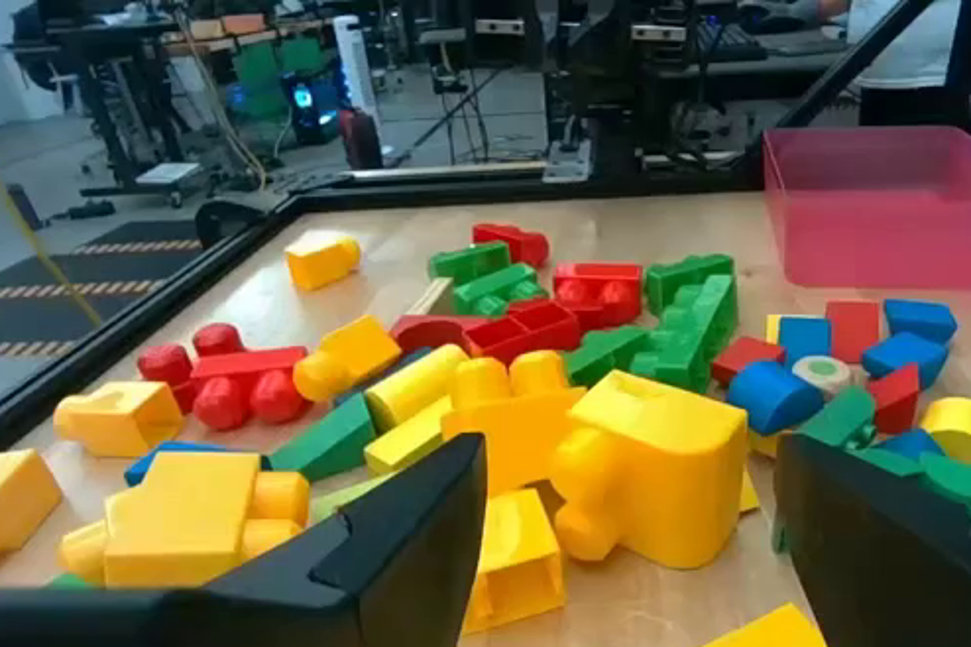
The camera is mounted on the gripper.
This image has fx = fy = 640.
tool tip to the green block at (321, 453), distance please
25.5 centimeters
How far does the red block at (854, 317) sit from the gripper fingertips?
33.3 centimeters
